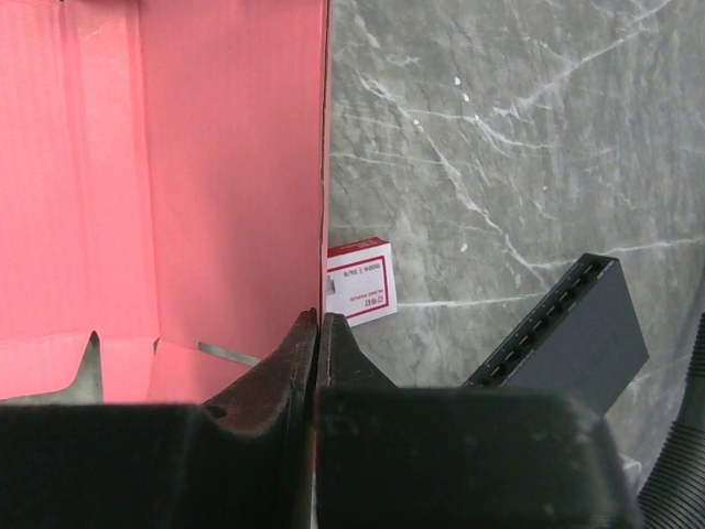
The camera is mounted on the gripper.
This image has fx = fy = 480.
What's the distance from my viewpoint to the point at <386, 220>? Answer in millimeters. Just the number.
253

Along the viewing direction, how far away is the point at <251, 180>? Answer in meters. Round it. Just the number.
0.15

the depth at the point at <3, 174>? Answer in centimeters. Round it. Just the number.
16

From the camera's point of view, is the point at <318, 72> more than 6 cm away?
yes

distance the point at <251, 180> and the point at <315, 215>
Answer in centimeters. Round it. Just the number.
3

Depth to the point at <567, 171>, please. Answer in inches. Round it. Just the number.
13

